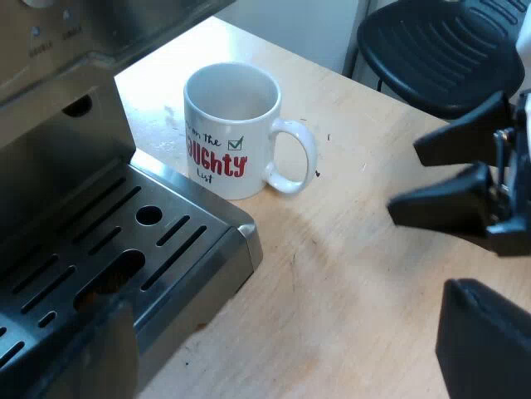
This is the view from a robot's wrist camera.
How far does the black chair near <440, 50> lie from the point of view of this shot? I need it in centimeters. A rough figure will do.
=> 104
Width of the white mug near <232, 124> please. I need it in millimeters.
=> 102
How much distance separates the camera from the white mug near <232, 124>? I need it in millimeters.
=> 389
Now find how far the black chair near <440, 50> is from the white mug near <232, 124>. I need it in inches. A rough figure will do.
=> 31
